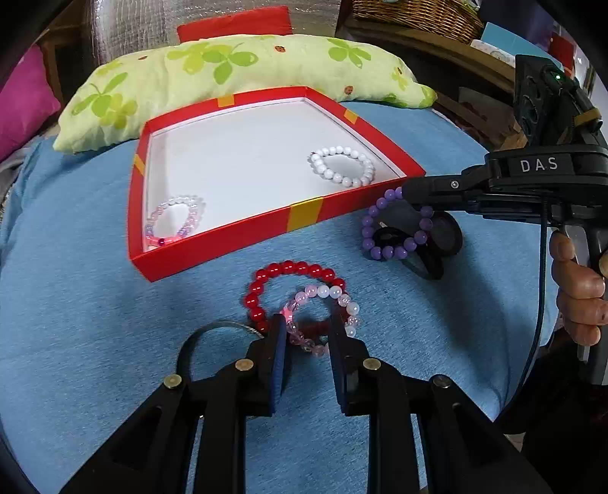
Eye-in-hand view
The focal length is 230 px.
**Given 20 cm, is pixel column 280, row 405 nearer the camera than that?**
Yep

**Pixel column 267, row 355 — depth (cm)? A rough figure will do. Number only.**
8

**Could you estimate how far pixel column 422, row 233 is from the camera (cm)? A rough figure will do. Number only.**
15

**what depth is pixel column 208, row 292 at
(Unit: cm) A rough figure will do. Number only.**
15

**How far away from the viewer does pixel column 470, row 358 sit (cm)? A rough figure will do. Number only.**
13

